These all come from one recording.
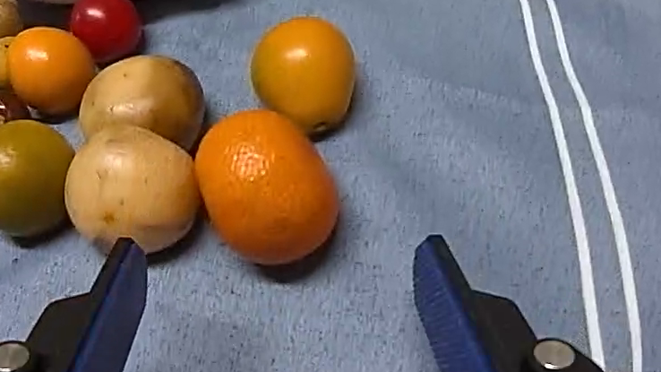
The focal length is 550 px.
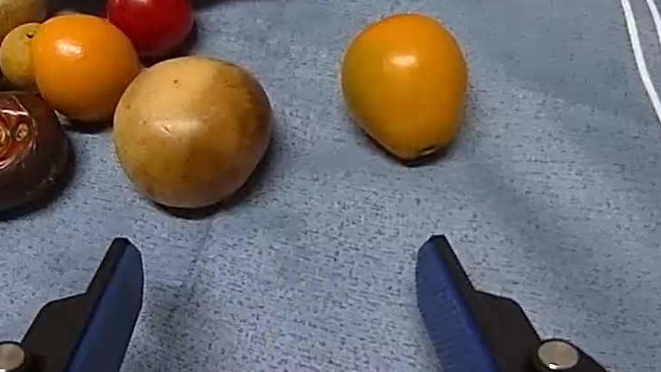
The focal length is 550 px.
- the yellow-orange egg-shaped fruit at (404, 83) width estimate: 3.6 centimetres.
